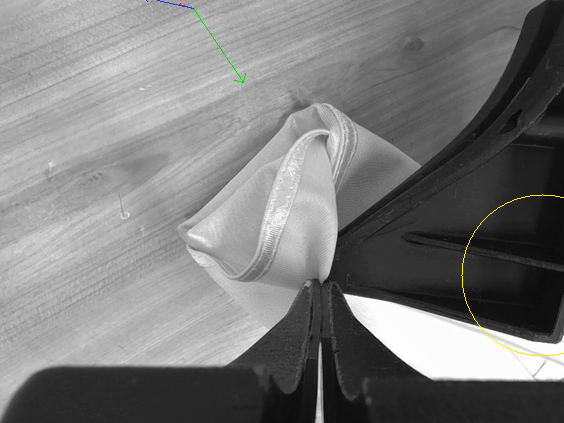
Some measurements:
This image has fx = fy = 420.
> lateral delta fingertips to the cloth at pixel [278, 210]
1.4 centimeters left
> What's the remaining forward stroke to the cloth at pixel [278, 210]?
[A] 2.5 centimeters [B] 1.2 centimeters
B
